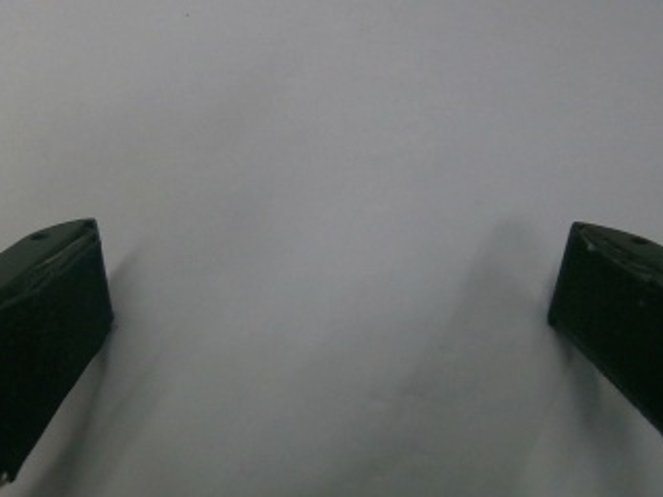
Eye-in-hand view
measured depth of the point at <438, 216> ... 12.6 centimetres
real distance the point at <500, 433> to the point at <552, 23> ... 13.7 centimetres
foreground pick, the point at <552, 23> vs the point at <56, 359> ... the point at <56, 359>
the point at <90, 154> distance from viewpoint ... 12.4 centimetres
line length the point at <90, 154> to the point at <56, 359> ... 7.3 centimetres
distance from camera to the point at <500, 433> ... 10.5 centimetres
